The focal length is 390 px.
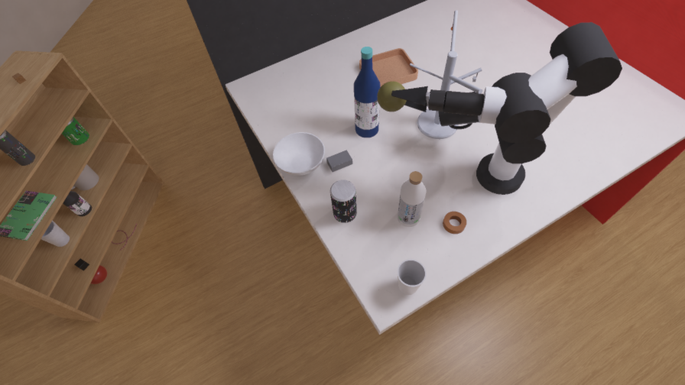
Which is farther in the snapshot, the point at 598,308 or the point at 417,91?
the point at 598,308

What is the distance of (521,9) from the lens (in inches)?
60.89

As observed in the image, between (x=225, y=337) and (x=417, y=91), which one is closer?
(x=417, y=91)

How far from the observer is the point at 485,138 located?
120.2 cm

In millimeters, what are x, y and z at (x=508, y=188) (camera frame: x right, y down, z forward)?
(457, -12, 1062)

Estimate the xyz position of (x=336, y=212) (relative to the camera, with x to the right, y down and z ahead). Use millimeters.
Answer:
(-15, 54, 1030)

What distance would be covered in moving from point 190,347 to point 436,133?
4.197ft

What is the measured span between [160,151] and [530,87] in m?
1.96

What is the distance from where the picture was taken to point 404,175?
1.15 meters

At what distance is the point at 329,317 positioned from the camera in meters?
1.61

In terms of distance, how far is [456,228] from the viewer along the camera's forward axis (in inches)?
40.22

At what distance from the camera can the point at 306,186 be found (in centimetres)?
114.4

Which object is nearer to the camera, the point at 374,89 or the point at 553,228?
the point at 374,89

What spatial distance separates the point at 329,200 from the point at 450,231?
1.137 ft

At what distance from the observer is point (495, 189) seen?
1.08m

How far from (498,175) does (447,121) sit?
0.21 meters

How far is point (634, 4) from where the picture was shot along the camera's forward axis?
124.0 centimetres
